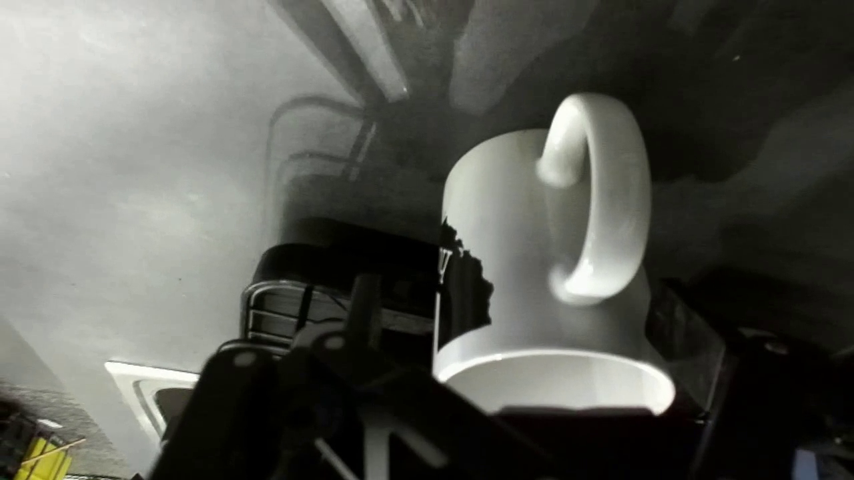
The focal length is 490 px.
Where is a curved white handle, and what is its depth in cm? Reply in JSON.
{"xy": [594, 125], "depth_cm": 15.8}
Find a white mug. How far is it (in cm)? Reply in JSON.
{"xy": [541, 345], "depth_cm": 15.5}
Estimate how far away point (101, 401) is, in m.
0.544
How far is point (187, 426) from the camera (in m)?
0.086
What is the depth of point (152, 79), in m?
0.210
